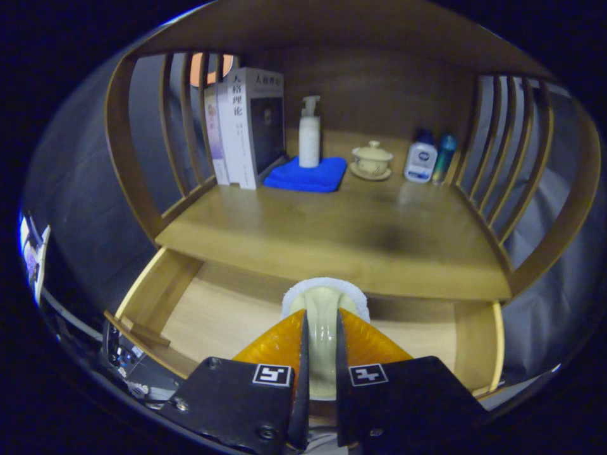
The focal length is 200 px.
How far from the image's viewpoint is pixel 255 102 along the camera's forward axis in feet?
0.929

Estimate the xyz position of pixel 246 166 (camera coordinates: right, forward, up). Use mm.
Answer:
(-106, 345, 126)

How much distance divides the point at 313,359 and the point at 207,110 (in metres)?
0.438

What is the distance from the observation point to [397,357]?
0.068 m

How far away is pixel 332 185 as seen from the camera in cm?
34.0

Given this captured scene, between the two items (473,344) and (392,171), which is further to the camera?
(392,171)

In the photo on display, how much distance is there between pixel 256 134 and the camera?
0.325m

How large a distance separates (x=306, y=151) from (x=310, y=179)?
0.346 ft

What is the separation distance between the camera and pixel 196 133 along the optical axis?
0.322 metres

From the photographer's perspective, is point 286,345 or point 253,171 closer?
point 286,345

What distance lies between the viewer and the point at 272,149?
398mm

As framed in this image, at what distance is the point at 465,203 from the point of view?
1.034 ft

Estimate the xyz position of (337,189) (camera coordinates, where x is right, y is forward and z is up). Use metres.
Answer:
(0.060, 0.357, 0.079)

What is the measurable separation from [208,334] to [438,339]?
36.3 centimetres

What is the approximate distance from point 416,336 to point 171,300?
0.412 meters

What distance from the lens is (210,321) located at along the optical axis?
0.896 ft

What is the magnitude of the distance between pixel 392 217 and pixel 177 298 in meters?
0.402

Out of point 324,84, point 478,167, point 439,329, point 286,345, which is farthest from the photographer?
point 324,84

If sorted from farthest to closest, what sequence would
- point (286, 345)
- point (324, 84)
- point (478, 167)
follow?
point (324, 84) → point (478, 167) → point (286, 345)

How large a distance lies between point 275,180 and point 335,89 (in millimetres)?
268

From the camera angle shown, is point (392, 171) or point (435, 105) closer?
point (435, 105)

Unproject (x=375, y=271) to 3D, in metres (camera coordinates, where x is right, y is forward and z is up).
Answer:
(0.076, 0.204, -0.054)

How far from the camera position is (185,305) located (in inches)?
11.58
